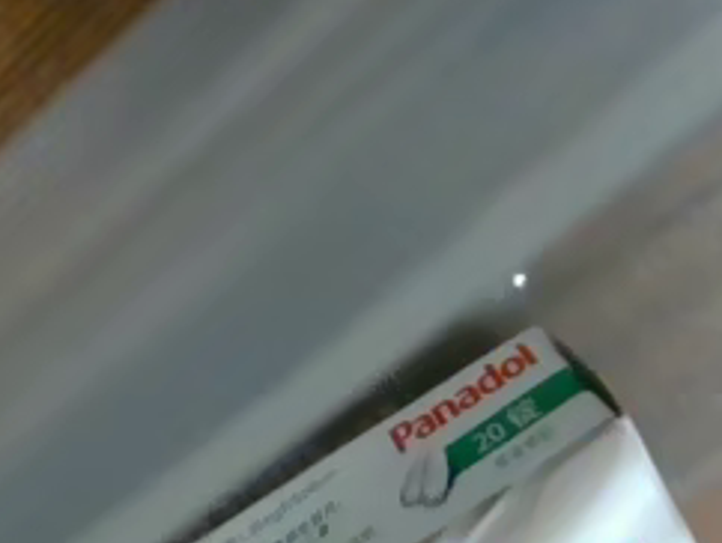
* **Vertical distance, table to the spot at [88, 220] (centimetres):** 0
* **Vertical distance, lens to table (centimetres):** 12
